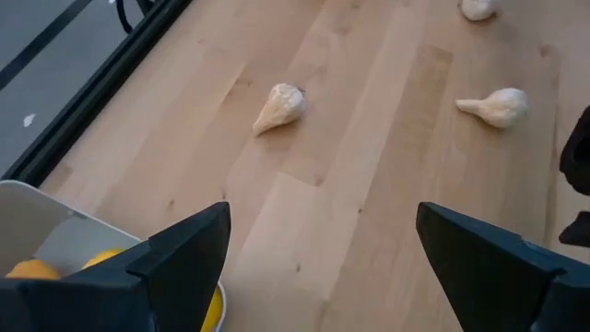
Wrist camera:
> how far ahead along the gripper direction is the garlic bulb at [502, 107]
24 centimeters forward.
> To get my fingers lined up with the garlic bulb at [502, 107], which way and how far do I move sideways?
Just about 22 centimeters right.
